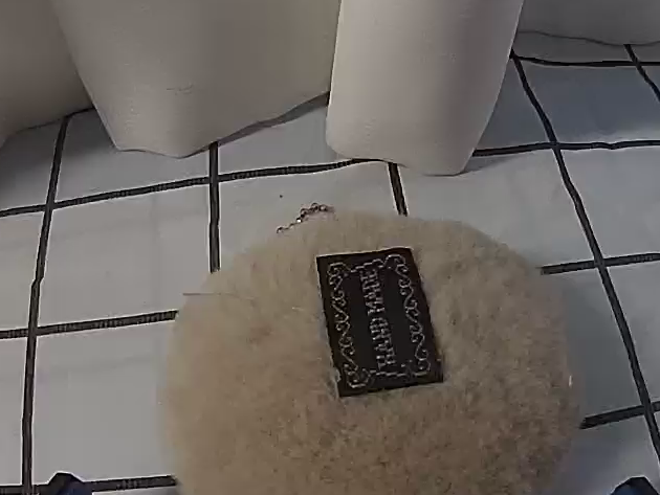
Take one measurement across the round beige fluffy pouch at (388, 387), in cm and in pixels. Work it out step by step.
True size ≈ 6.9 cm
Opposite edges: (163, 387), (572, 387)
Size in pixels = 572 - 163 = 409 px
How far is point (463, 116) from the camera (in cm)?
15.0
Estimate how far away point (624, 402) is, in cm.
13.9
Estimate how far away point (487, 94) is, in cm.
14.7
